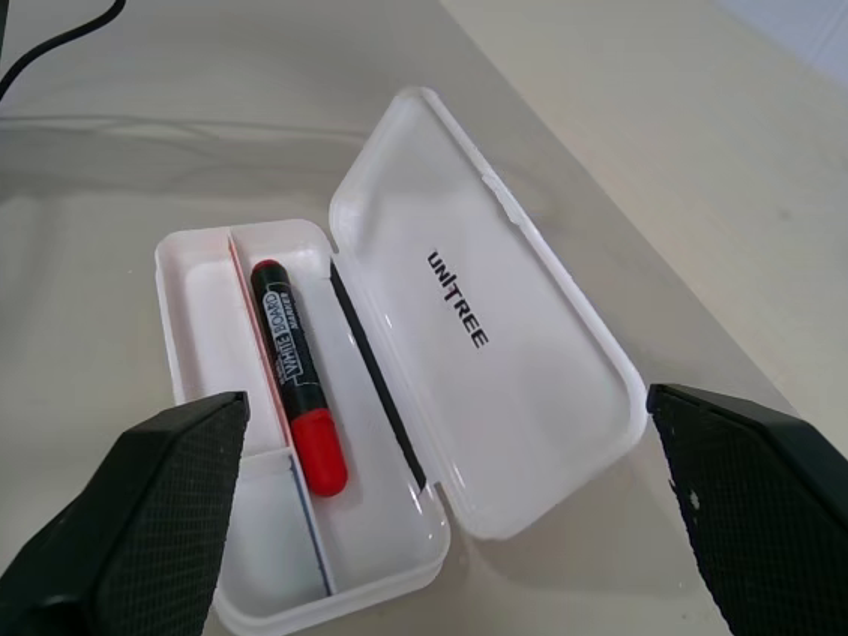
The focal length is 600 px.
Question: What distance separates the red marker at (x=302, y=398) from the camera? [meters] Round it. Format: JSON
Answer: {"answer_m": 0.25}

